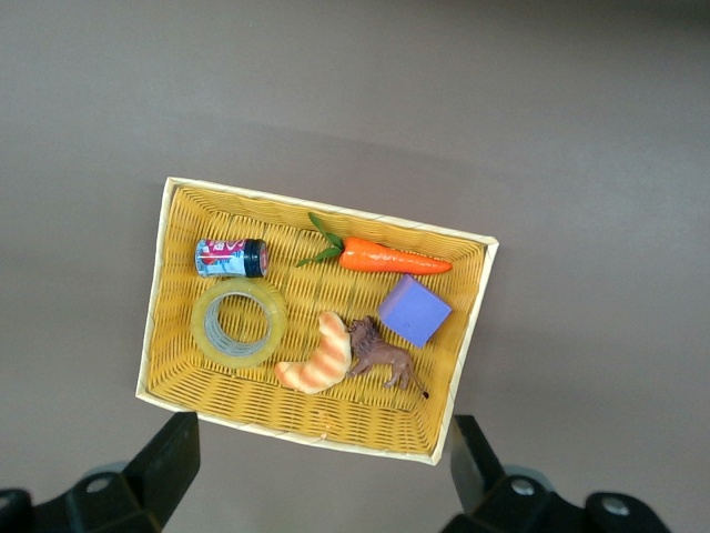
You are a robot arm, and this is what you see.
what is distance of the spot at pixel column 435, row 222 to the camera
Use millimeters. The spot at pixel column 435, row 222 sits about 558 millimeters away.
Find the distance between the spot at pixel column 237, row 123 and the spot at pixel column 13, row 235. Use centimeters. approx 33.7 centimeters
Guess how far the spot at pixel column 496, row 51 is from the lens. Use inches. About 20.8 inches.
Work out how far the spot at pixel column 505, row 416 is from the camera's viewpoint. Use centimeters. Estimated at 59.1 centimeters.
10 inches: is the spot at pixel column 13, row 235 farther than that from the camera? yes
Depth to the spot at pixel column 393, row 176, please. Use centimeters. It's about 55.1 centimeters away.
